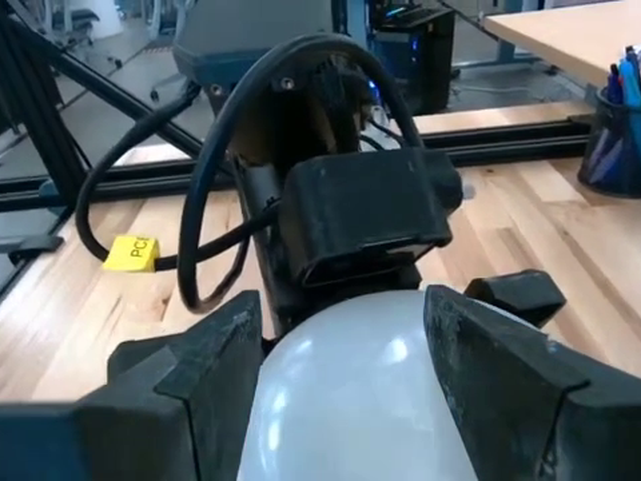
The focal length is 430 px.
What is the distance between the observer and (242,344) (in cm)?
8.1

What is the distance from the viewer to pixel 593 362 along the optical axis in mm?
69

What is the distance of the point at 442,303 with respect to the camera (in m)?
0.10

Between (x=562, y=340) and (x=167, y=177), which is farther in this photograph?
(x=167, y=177)

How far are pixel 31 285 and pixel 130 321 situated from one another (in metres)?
0.11

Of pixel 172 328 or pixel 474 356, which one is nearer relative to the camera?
pixel 474 356

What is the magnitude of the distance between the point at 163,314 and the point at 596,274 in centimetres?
30.4

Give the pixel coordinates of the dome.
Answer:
(278, 388)

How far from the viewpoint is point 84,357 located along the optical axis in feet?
0.94

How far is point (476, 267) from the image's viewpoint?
1.034ft

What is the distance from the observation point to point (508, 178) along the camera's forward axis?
409 millimetres

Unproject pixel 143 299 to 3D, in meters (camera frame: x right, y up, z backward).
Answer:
(-0.135, -0.045, -0.324)

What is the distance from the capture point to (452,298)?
0.313ft

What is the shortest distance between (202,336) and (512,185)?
38.2 cm

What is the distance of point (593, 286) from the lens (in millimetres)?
292

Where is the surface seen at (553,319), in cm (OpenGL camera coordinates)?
(14.5, -5.0, -27.4)

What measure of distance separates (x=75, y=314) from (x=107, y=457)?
32.7cm
